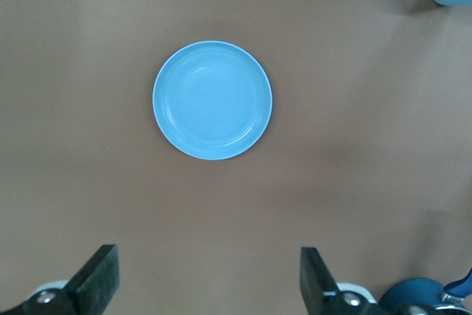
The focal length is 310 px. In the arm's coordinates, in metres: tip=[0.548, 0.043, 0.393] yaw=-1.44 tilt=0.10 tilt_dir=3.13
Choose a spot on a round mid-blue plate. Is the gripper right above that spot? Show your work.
Round mid-blue plate: at (211, 94)
Going straight down, the gripper lands at: (227, 127)
Gap right in the image ≈ -0.026 m
Gap up in the image ≈ 0.059 m
Image right, in the arm's axes = (cos(yaw), sin(yaw)) = (cos(-1.44), sin(-1.44)) = (0.130, -0.991)
Image up, in the arm's axes = (-sin(yaw), cos(yaw)) = (0.991, 0.130)
Move = gap right · image right + gap up · image up = -0.026 · (0.130, -0.991) + 0.059 · (0.991, 0.130) = (0.055, 0.033) m
Target = tip + move = (0.548, 0.043) + (0.055, 0.033) = (0.603, 0.076) m
Length of the move = √(0.055² + 0.033²) = 0.064 m
Lined up (within 0.02 m)? 0.064 ≥ 0.02, so no
